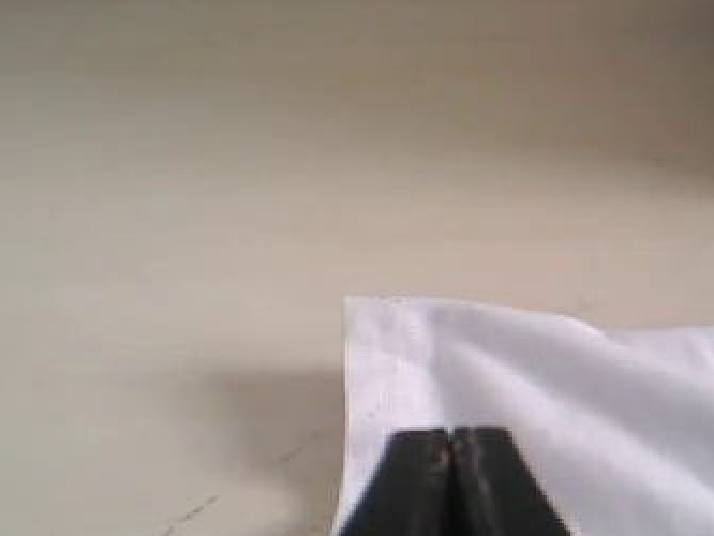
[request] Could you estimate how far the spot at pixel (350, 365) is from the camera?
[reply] Looks like 35.1 cm.
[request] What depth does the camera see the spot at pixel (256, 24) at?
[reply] 62.2 cm, roughly.
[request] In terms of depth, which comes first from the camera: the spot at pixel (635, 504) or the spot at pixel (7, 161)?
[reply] The spot at pixel (635, 504) is nearer.
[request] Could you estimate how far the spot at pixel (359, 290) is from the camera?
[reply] It's about 40.3 cm away.
